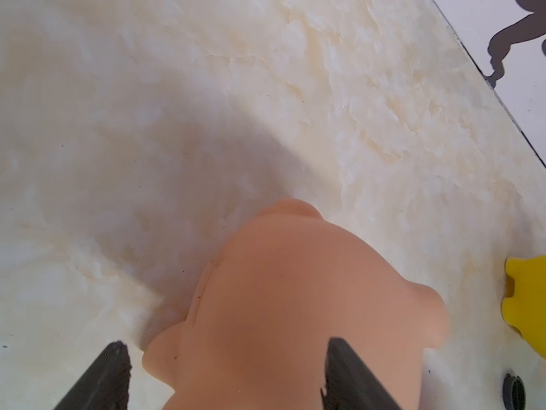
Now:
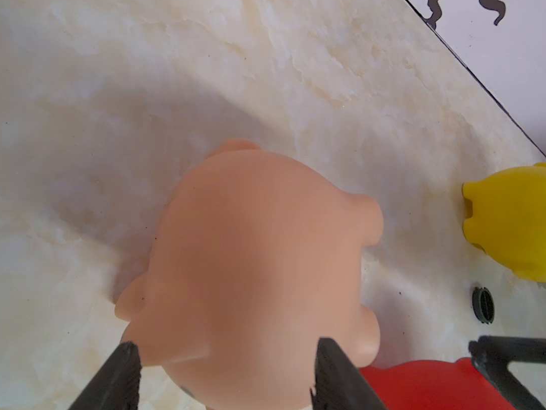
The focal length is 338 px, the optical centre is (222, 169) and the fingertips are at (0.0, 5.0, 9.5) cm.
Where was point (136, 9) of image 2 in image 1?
[202, 39]
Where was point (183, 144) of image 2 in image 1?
[231, 186]
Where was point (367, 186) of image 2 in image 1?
[410, 250]
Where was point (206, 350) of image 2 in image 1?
out of view
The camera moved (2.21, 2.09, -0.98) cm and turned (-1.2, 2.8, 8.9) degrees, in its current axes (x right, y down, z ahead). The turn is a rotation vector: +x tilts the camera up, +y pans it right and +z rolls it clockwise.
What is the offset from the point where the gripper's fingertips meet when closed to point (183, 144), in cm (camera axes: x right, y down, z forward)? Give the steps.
In image 1: (231, 186)
Lens distortion: small, but non-square pixels can throw off triangulation
Depth by eye ≈ 22.6 cm
Right of the camera = (x - centre x) * depth / focal length = (183 - 222) * 22.6 / 338 = -2.6 cm
Down from the camera = (y - centre y) * depth / focal length = (144 - 169) * 22.6 / 338 = -1.7 cm
Offset = (right, down, depth) - fingertips = (-2.6, -1.7, 22.6) - (0.0, 5.0, 9.5) = (-2.6, -6.7, 13.1) cm
If I closed now, would that point be between the fingertips? no
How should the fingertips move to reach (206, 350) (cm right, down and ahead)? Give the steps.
In image 1: out of view, so can't triangulate
Depth by eye ≈ 12.0 cm
Right of the camera ≈ -0.6 cm
Down from the camera ≈ 6.0 cm
Offset = (right, down, depth) - fingertips = (-0.6, 6.0, 12.0) - (0.0, 5.0, 9.5) = (-0.6, 1.0, 2.5) cm
If I closed now, would that point be between the fingertips? no
